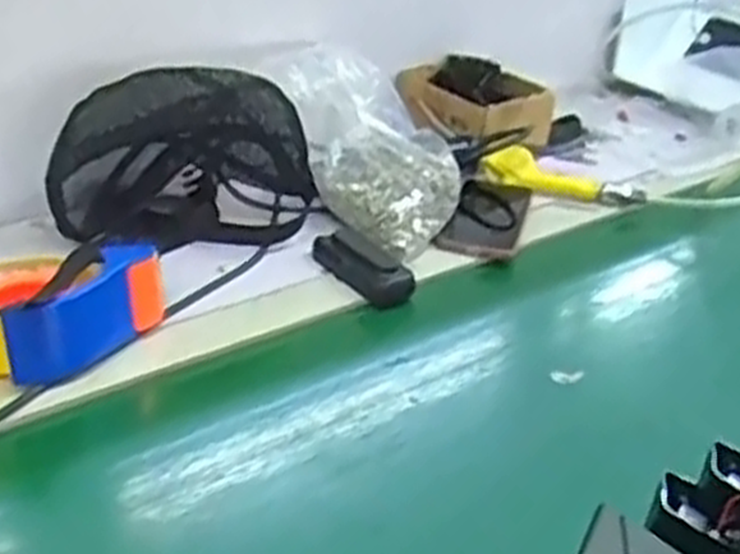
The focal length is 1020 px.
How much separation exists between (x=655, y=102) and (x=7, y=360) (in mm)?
1054

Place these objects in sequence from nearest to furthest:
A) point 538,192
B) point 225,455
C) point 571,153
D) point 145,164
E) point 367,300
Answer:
point 225,455, point 367,300, point 145,164, point 538,192, point 571,153

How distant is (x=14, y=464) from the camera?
0.73 metres

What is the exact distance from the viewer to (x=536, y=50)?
57.49 inches

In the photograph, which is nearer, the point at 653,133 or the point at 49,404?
the point at 49,404

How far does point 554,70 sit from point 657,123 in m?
0.17

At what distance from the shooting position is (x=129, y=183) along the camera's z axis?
3.256 feet

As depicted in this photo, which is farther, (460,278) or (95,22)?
(95,22)

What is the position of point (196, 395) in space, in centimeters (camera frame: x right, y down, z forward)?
(-13.9, 9.5, 81.0)

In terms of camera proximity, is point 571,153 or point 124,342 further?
point 571,153

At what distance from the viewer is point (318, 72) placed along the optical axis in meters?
0.99

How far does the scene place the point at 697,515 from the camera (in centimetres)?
67.2

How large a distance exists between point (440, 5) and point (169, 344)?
2.817 ft

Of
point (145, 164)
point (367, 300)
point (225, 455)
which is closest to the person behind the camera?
point (225, 455)

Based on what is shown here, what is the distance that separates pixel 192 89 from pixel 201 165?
0.414 feet

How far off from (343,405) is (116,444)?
0.18 m

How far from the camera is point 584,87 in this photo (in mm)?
1470

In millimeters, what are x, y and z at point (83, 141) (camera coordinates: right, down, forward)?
(-258, -123, 910)

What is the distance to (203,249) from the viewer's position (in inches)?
36.97

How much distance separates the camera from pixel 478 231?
3.711ft

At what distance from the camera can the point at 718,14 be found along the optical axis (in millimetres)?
1481

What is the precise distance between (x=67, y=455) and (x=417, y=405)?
0.871 feet

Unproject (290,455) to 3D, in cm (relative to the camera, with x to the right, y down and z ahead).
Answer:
(-5.5, 12.4, 70.8)
